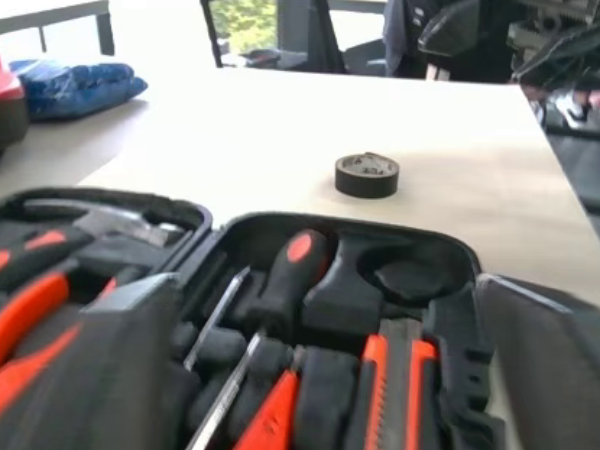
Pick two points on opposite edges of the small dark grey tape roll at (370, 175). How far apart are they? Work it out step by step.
Actual span: about 4.6 cm
Endpoints: (336, 175), (398, 175)
Apparent span = 398 - 336 = 62 px
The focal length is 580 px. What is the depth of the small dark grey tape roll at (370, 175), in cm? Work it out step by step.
Distance from the camera = focal length * actual span / apparent span = 580 * 4.6 / 62 = 43.0 cm
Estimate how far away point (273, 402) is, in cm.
20.5
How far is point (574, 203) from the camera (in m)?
0.415
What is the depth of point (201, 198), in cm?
42.3
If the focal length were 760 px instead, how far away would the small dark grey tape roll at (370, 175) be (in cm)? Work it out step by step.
Distance from the camera = focal length * actual span / apparent span = 760 * 4.6 / 62 = 56.4 cm
